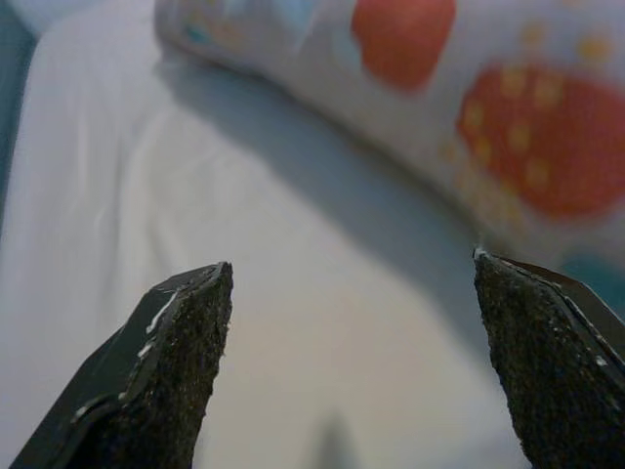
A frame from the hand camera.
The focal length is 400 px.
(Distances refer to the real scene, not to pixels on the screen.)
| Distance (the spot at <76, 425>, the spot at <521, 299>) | 8.1 centimetres |
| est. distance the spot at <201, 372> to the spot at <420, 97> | 15.2 centimetres |
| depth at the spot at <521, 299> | 8.1 centimetres |
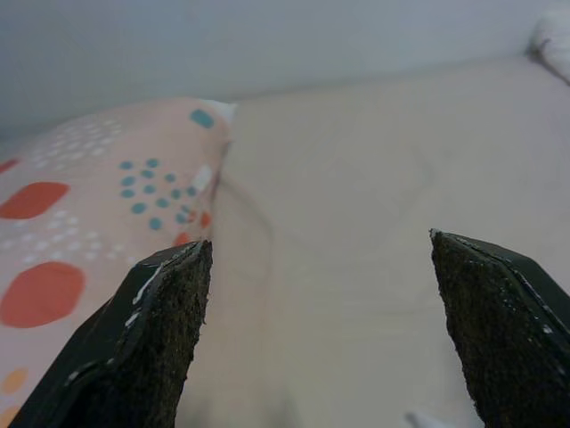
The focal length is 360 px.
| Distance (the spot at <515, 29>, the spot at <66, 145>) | 95.3 centimetres |
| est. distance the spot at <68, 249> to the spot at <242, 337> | 20.4 centimetres |
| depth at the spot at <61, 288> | 30.3 centimetres |
